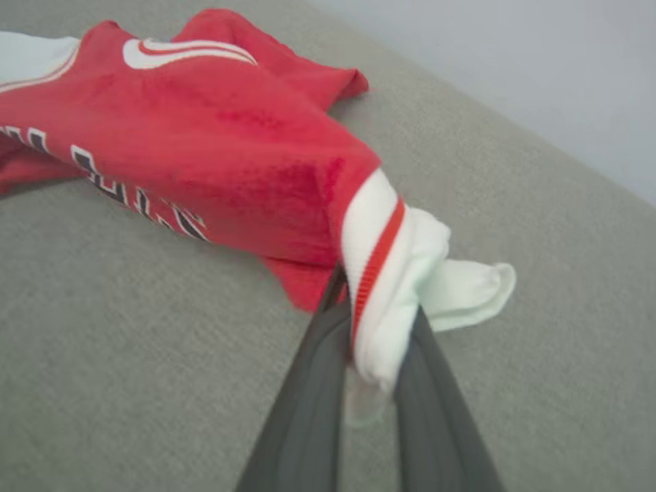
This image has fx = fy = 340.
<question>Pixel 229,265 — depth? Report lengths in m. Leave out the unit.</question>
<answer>0.197</answer>
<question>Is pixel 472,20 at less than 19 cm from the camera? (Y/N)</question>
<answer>N</answer>
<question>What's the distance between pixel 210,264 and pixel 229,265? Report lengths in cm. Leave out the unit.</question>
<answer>1.0</answer>
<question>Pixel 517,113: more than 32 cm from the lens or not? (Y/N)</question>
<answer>Y</answer>
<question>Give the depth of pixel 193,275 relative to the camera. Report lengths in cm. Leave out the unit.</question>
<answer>19.3</answer>
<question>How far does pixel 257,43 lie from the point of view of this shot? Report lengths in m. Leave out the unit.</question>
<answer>0.261</answer>
